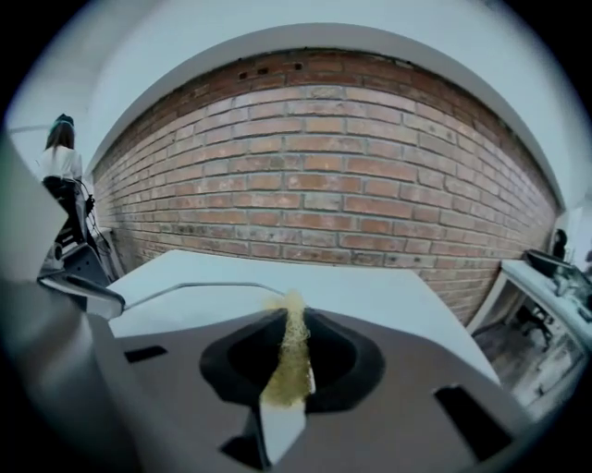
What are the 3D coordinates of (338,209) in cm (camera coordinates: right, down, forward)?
(12.4, -8.7, 41.2)

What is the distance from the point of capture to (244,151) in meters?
0.394

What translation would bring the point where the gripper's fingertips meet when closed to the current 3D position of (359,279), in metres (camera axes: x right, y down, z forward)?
(0.155, 0.046, 0.204)

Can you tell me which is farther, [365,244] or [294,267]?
[365,244]

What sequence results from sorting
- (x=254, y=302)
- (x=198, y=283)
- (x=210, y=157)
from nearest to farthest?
(x=254, y=302) < (x=198, y=283) < (x=210, y=157)

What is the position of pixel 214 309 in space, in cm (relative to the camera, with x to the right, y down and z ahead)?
(-15.6, 13.4, 22.3)

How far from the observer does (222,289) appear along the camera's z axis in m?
0.274

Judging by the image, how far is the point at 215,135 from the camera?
0.385m

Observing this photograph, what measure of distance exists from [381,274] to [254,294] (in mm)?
310

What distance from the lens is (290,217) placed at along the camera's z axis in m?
0.441

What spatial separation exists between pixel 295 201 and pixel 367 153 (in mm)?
261

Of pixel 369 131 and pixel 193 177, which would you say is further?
pixel 193 177

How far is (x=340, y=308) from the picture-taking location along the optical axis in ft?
0.765

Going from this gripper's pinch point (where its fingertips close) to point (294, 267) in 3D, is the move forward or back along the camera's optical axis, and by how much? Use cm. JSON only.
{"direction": "forward", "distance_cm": 25.7}

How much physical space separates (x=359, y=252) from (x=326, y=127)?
0.404m

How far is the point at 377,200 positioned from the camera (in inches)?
15.13

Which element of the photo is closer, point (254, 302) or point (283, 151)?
point (254, 302)

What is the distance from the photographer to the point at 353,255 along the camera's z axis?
0.450 meters

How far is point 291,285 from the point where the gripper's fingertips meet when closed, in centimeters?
19.4

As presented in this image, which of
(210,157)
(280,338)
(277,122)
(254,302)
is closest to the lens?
(280,338)

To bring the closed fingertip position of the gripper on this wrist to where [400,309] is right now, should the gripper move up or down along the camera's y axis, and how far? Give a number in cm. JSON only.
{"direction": "down", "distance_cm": 8.3}

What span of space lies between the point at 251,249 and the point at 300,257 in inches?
7.16

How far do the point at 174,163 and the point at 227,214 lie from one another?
0.353 meters

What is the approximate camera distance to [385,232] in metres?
0.411

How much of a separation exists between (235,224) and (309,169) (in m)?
0.315

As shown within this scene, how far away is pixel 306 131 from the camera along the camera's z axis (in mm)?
352

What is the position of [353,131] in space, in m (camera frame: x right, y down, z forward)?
(0.164, -0.309, 0.333)
